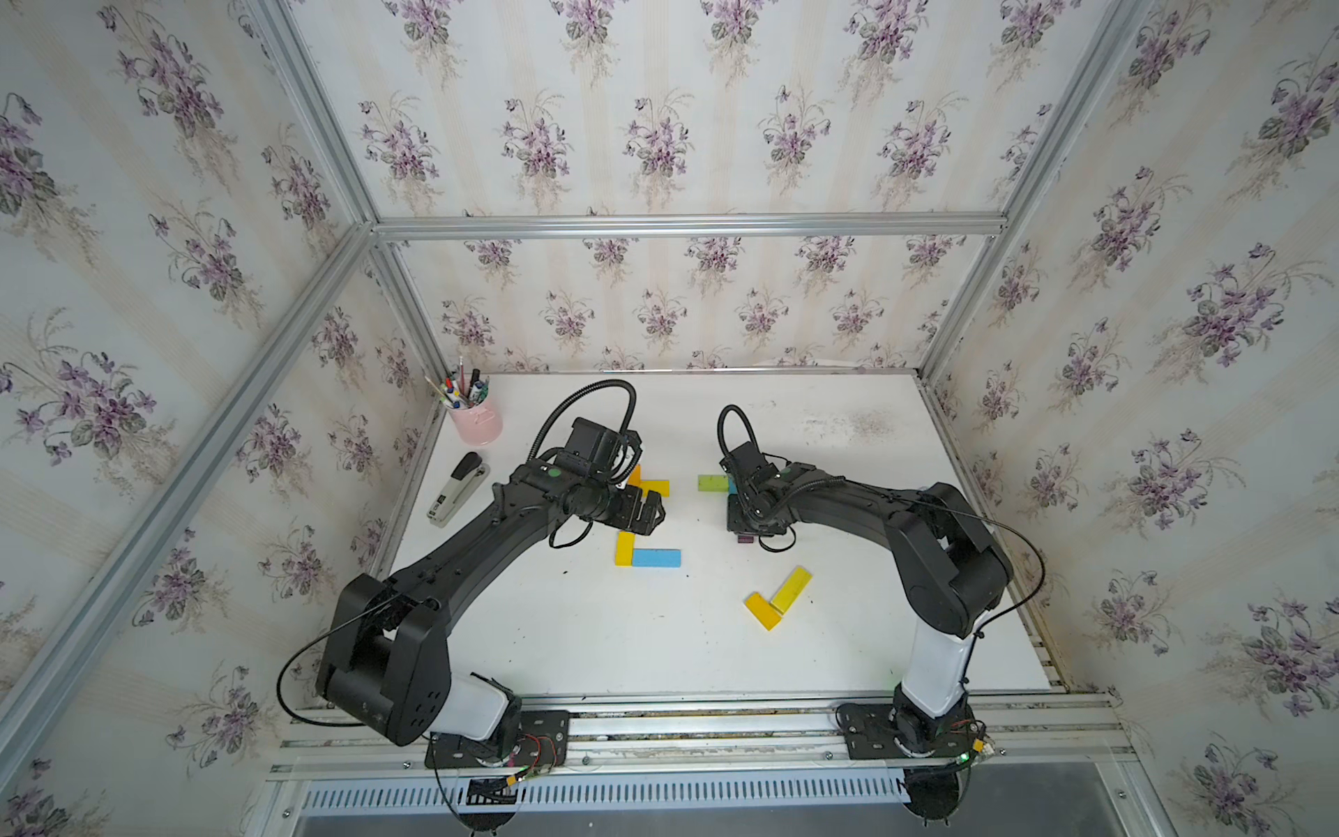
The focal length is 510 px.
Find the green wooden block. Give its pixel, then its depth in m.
(706, 483), 1.022 m
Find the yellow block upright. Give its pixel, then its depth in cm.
(663, 487), 103.9 cm
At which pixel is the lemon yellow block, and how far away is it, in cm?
(789, 594), 88.3 cm
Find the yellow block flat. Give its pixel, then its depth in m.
(624, 541), 0.958 m
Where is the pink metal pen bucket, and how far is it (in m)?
(482, 424), 1.048 m
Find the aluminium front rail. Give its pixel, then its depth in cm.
(1045, 736), 75.8 cm
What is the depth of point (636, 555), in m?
0.924
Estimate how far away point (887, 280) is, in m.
1.107
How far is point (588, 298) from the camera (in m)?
1.131
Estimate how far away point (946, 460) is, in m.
1.089
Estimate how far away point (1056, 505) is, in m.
0.896
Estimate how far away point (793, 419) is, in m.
1.154
